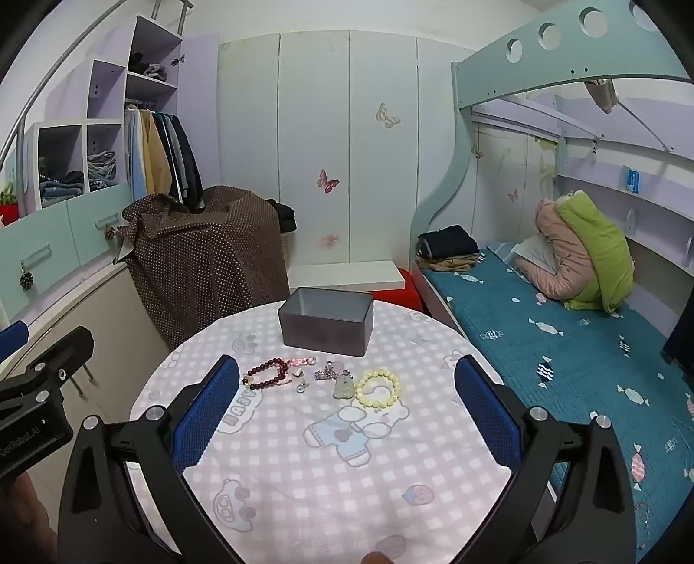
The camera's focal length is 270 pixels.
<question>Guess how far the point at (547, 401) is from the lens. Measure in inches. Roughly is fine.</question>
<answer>About 22 in</answer>
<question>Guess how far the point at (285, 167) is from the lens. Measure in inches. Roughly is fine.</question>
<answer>About 54 in</answer>
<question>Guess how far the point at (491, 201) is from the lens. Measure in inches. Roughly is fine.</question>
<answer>About 59 in</answer>
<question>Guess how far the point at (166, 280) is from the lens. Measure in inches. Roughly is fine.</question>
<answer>About 32 in</answer>
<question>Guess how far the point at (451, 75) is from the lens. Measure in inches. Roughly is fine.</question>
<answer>About 45 in</answer>
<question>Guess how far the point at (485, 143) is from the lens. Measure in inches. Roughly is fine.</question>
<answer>About 53 in</answer>
